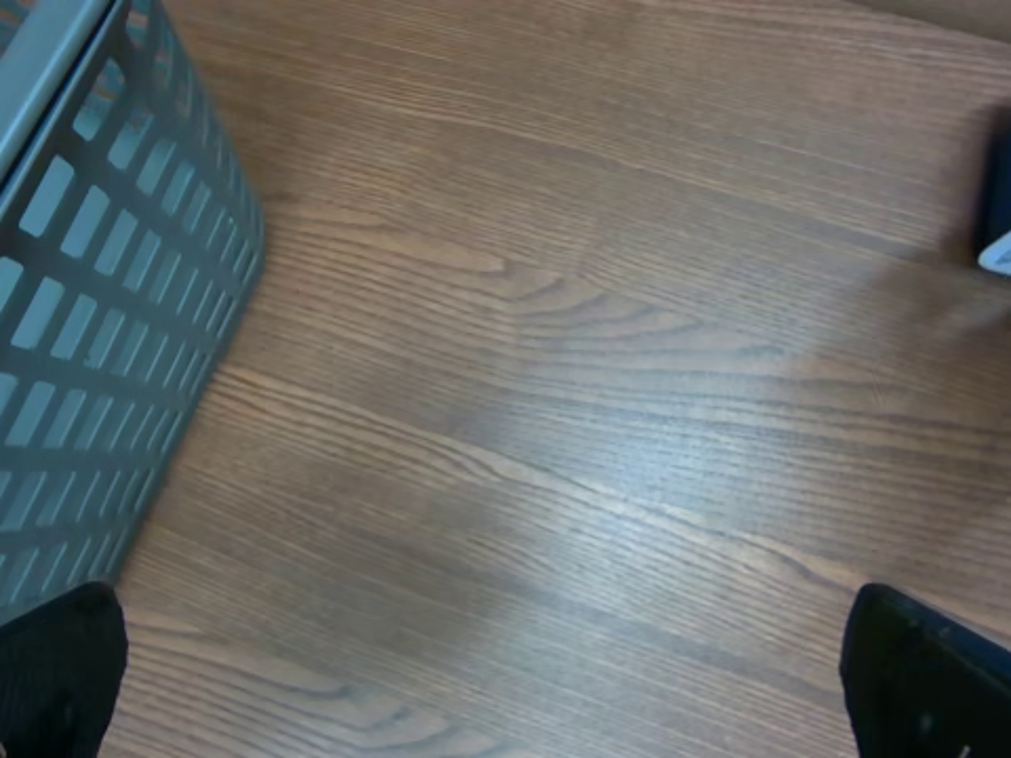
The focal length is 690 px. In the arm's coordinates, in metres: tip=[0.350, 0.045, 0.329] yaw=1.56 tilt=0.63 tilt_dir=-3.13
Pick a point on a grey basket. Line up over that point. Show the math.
Grey basket: pixel (26, 198)
Going straight down, the gripper lands at: (474, 531)
Gap right in the picture: about -0.132 m
Gap up in the picture: about 0.105 m
Picture right, in the arm's axes = (cos(yaw), sin(yaw)) = (cos(1.56), sin(1.56)) = (0.011, 1.000)
Picture up, in the arm's axes = (-sin(yaw), cos(yaw)) = (-1.000, 0.011)
Move = gap right * picture right + gap up * picture up = -0.132 * (0.011, 1.000) + 0.105 * (-1.000, 0.011) = (-0.106, -0.131) m
Target = tip + move = (0.350, 0.045) + (-0.106, -0.131) = (0.244, -0.086) m
Distance to move = sqrt((-0.106)^2 + (-0.131)^2) = 0.169 m
Lined up before moving (within 0.02 m)? 0.169 >= 0.02, so no
